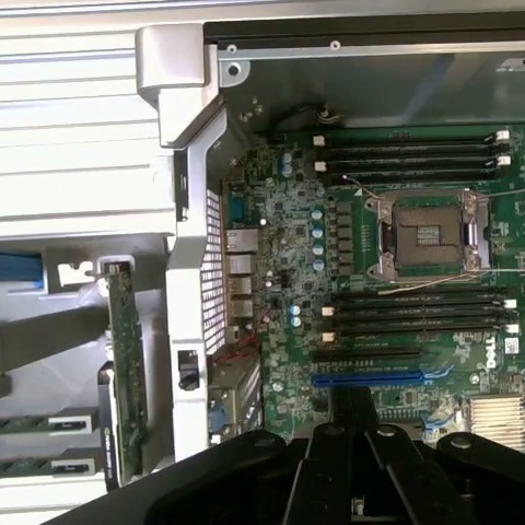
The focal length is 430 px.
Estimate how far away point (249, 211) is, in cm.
35.7
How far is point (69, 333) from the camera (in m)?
0.330
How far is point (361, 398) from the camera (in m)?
0.137
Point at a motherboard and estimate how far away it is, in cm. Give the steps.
Pixel: (417, 265)
Endpoints: (409, 128), (416, 432)
Size in the image = sqrt((416 - 409)^2 + (432 - 128)^2) = 304 px
Actual size ≈ 25.4 cm
Distance from the camera = focal length * actual size / size in the image = 430 * 25.4 / 304 = 35.9 cm
